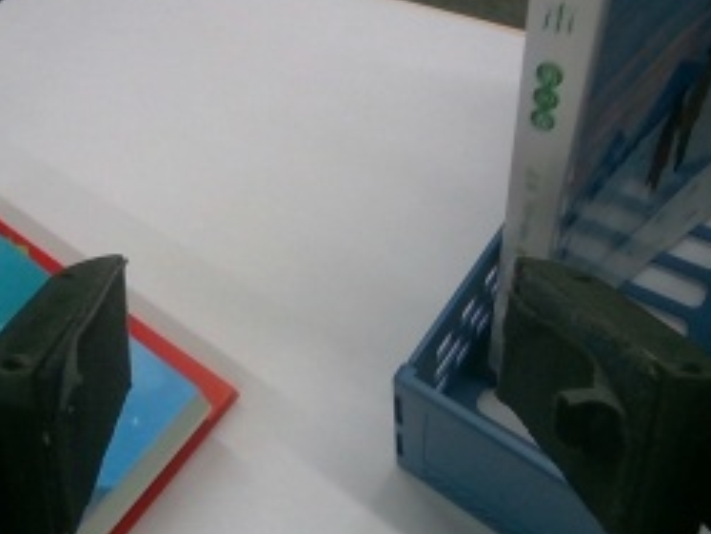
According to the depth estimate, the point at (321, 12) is 0.452 m from the camera.
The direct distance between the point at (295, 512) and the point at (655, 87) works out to 0.208 m.
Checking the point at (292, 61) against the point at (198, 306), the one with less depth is the point at (198, 306).
